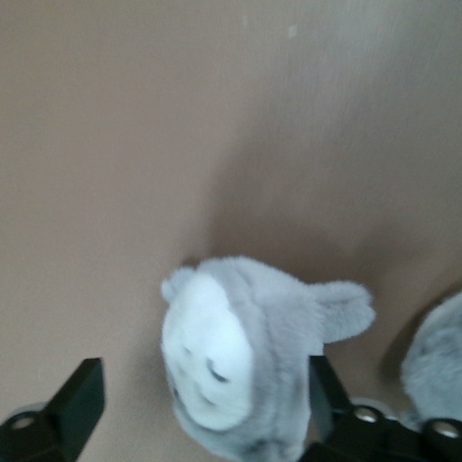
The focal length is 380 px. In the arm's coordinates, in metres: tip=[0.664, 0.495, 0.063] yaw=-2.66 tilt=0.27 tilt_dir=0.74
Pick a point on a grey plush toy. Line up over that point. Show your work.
Grey plush toy: pixel (245, 324)
Going straight down, the gripper lands at: (206, 366)
Error right in the image: about 0.019 m
Error up in the image: about 0.024 m
Image right, in the arm's axes = (cos(yaw), sin(yaw)) = (cos(-2.66), sin(-2.66)) = (-0.886, -0.463)
Image up, in the arm's axes = (-sin(yaw), cos(yaw)) = (0.463, -0.886)
Move = error right * image right + error up * image up = 0.019 * (-0.886, -0.463) + 0.024 * (0.463, -0.886) = (-0.006, -0.030) m
Target = tip + move = (0.664, 0.495) + (-0.006, -0.030) = (0.658, 0.465) m
Distance to move = sqrt((-0.006)^2 + (-0.030)^2) = 0.031 m
Lined up before the move (within 0.02 m)? 0.031 >= 0.02, so no
